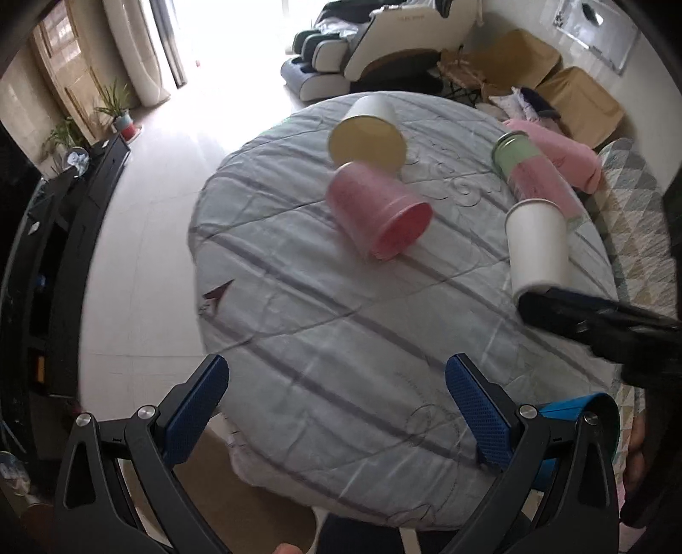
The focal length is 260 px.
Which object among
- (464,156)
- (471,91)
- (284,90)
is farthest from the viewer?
(284,90)

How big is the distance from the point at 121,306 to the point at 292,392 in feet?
3.84

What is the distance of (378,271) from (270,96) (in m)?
1.87

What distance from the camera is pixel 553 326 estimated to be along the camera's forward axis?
0.09 metres

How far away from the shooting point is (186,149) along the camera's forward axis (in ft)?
4.11

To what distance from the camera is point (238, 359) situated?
18.2 centimetres

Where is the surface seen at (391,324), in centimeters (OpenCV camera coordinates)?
(4.3, 3.3, 19.7)

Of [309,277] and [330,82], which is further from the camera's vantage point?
[330,82]

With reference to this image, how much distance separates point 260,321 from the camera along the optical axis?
0.19 metres

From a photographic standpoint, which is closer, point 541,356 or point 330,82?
point 541,356

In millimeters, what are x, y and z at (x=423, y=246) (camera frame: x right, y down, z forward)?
(79, -31, 224)

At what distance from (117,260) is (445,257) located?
138.9 cm

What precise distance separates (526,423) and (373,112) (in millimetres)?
241

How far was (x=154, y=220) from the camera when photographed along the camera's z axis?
3.460 ft

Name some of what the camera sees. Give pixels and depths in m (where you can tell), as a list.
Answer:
- massage chair (383,50)
- white paper cup (368,132): 0.201 m
- pink cup (379,213): 0.175 m
- dark TV cabinet (56,238)
- round table (341,341): 0.190 m

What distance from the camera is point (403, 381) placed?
18.1 centimetres

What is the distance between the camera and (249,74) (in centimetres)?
163.2

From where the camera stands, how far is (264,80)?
1.57 m
